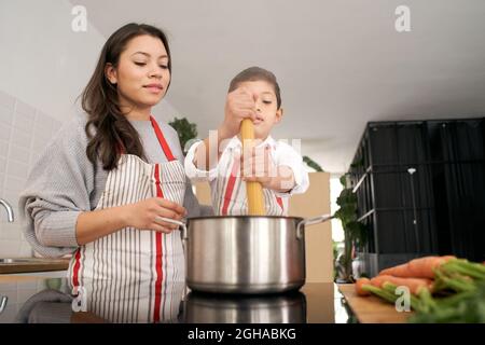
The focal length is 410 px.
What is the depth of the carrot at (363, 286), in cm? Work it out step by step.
Opposite edges: (363, 277), (363, 296)
Actual size ≈ 2.5 cm
Size in the image = 296 − 277 = 19 px
Depth = focal length × actual size ÷ size in the image = 410 × 2.5 ÷ 19 = 53.9 cm
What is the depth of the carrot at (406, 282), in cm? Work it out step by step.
Opposite edges: (370, 281), (431, 287)
Actual size ≈ 7.2 cm
Size in the image = √((431 − 370)² + (287 − 281)²) = 61 px
Depth = focal length × actual size ÷ size in the image = 410 × 7.2 ÷ 61 = 48.4 cm
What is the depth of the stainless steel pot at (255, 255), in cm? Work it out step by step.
Opposite edges: (161, 218), (327, 218)
Actual size ≈ 19.9 cm
Size in the image = 327 − 161 = 166 px
Depth = focal length × actual size ÷ size in the image = 410 × 19.9 ÷ 166 = 49.2 cm
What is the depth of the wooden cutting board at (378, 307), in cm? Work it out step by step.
Opposite edges: (337, 286), (407, 321)
Actual size ≈ 8.4 cm
Size in the image = √((407 − 337)² + (321 − 286)²) = 78 px
Depth = focal length × actual size ÷ size in the image = 410 × 8.4 ÷ 78 = 44.2 cm
